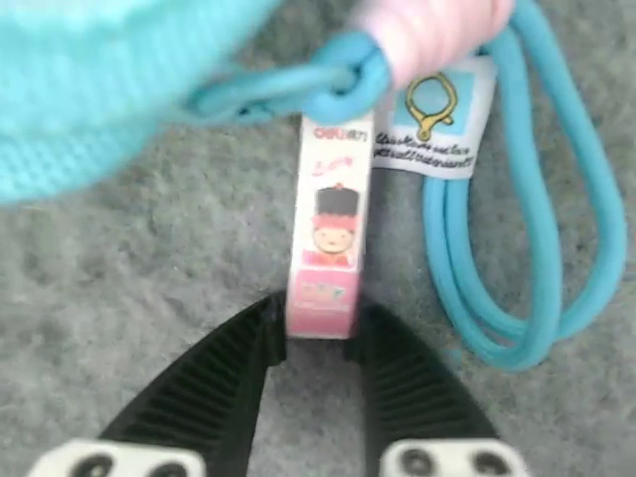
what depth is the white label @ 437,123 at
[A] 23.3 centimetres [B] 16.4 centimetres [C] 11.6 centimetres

[C]

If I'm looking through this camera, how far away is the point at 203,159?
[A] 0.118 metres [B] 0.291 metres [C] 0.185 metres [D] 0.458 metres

[A]

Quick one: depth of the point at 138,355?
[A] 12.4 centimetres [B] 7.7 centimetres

[A]

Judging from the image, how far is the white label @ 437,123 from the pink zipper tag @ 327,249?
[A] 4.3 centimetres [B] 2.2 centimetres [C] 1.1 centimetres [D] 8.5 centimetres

[A]

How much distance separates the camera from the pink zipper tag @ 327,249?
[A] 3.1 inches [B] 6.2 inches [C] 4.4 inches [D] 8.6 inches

[C]

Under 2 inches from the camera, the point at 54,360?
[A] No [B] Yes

[A]

